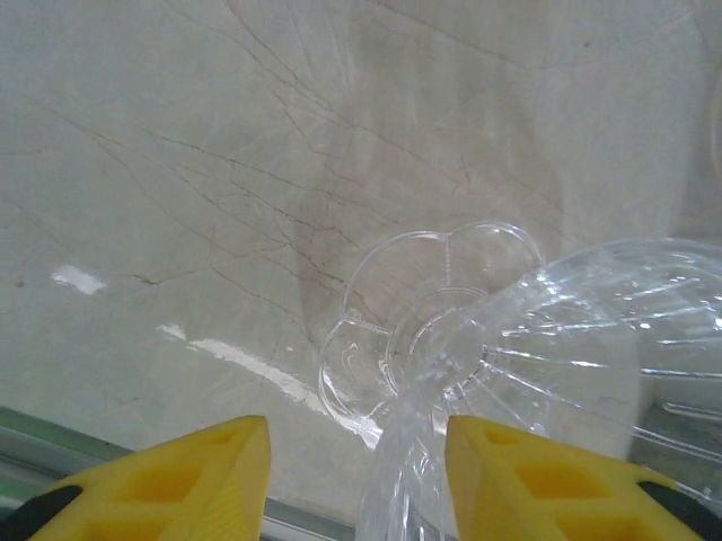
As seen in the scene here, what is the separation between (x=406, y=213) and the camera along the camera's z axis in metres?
0.151

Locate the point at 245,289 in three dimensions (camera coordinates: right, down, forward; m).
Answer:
(-0.035, 0.005, 0.143)

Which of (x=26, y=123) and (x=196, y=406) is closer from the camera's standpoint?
(x=26, y=123)

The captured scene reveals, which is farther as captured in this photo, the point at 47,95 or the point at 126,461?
the point at 47,95

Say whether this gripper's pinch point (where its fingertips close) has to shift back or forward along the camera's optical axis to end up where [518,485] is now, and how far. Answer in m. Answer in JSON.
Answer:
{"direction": "back", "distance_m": 0.030}

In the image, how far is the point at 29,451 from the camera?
0.455 ft

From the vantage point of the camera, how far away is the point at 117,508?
0.190 ft

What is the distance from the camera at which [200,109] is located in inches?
5.05

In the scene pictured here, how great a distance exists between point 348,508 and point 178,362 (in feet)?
0.289

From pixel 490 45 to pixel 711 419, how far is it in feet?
0.673

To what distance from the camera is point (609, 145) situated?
164mm

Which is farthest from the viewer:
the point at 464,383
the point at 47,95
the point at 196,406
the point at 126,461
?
the point at 464,383

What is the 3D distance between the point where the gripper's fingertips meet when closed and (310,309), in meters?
0.063

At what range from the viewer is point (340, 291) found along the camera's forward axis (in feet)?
0.495

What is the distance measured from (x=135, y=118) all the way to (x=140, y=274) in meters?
0.045

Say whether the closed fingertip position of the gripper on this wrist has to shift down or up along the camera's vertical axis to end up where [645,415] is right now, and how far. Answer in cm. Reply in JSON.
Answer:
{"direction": "down", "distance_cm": 3.1}

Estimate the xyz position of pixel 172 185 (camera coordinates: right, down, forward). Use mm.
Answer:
(-54, -26, 131)

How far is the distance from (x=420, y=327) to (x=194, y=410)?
0.083 m

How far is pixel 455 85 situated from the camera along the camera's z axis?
14.5cm

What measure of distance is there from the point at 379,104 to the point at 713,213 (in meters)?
0.151

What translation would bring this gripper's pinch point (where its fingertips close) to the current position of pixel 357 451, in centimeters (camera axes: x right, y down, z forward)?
(0.0, 3.3, 7.4)

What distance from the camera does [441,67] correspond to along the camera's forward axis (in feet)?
0.467

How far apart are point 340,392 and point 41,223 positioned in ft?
0.353

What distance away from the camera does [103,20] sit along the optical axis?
0.386 feet

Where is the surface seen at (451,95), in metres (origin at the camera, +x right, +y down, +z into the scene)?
(0.032, -0.058, 0.145)

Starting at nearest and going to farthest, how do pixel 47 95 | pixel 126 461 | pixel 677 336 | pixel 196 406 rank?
pixel 126 461
pixel 47 95
pixel 196 406
pixel 677 336

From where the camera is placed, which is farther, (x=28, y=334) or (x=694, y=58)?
(x=694, y=58)
